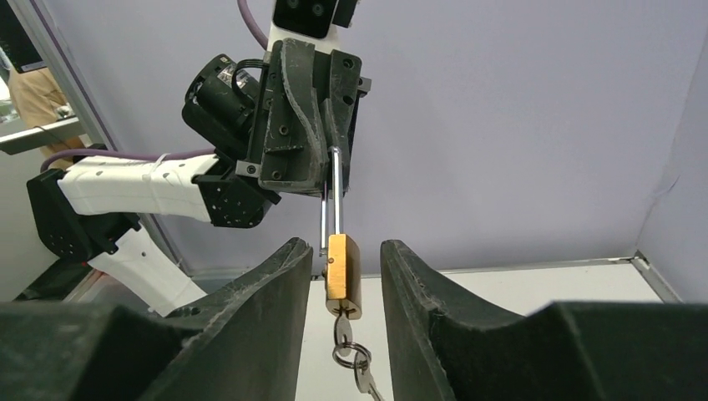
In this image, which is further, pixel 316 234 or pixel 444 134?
pixel 316 234

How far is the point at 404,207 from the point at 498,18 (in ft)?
1.211

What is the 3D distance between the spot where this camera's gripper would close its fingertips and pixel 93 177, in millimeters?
370

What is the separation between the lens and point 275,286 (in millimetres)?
89

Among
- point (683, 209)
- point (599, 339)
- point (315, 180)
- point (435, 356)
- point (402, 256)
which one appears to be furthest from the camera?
point (683, 209)

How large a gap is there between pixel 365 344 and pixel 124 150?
1.998 feet

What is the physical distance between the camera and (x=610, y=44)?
0.541m

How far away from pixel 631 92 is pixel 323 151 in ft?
2.077

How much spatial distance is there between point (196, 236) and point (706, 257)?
97.3cm

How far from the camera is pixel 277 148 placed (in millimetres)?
231

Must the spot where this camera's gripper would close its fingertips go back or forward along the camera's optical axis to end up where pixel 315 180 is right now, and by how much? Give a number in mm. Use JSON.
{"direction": "forward", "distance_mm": 23}

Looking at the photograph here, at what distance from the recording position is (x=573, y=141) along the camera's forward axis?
631mm

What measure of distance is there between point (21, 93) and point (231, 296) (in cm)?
161.0

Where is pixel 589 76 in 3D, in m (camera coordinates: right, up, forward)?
(0.380, 0.195, 0.569)

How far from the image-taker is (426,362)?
6.6cm

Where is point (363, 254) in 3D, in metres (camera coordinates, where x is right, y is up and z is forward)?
(0.028, -0.127, 0.819)

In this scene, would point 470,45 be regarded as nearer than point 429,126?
Yes

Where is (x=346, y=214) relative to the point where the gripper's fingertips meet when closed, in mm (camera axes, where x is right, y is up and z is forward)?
(-8, -15, 613)

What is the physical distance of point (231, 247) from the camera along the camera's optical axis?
0.854 metres

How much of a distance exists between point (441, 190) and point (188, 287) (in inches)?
18.82

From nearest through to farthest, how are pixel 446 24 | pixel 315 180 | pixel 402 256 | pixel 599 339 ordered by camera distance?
pixel 599 339 → pixel 402 256 → pixel 315 180 → pixel 446 24

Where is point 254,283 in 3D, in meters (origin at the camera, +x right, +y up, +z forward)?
(-0.024, -0.021, 0.091)

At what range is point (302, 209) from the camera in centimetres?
76.7

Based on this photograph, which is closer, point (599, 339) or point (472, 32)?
point (599, 339)

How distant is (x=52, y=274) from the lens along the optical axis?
7.366ft

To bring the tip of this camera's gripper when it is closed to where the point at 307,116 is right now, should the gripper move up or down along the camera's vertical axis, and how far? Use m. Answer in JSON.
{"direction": "up", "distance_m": 0.064}

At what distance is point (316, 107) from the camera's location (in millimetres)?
213
